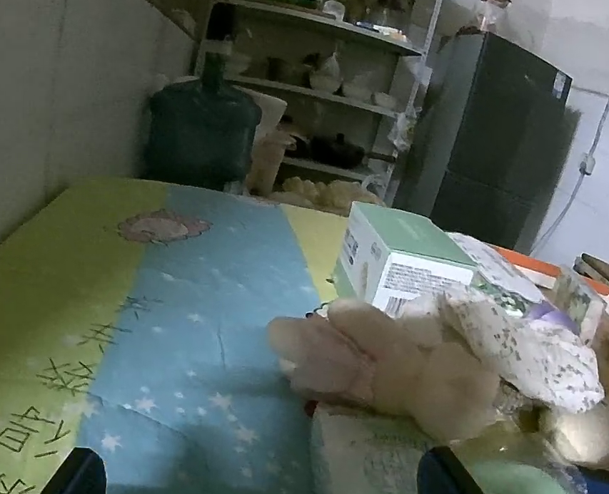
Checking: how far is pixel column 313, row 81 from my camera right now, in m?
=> 1.916 metres.
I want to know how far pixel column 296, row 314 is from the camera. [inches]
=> 11.0 inches.
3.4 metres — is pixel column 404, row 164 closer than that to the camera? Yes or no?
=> Yes.
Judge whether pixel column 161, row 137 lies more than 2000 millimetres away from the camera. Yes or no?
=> No.
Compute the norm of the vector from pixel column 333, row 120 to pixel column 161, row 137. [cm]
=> 140.6 centimetres.
